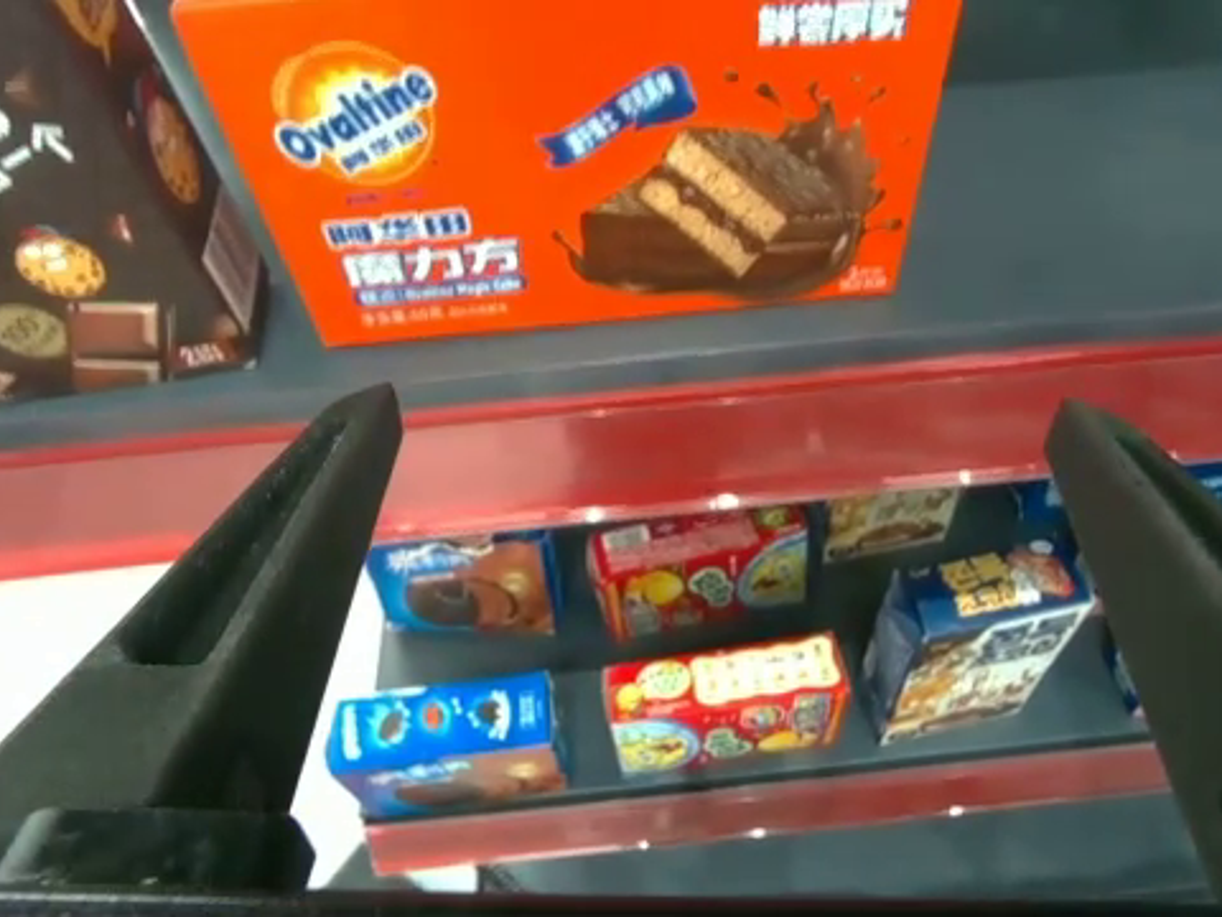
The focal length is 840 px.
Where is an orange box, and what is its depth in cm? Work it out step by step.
Location: (581, 161)
Edge pixels: (245, 173), (920, 173)
Apparent size = 920 − 245 = 675 px
Real size ≈ 12.1 cm
Distance from the camera = focal length × real size ÷ apparent size = 840 × 12.1 ÷ 675 = 15.1 cm
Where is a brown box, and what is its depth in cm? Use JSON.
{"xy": [54, 271], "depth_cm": 15.1}
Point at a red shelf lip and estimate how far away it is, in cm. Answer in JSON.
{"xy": [938, 790], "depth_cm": 46.5}
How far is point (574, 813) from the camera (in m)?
0.469
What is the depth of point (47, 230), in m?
0.145
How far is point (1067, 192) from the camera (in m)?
0.223
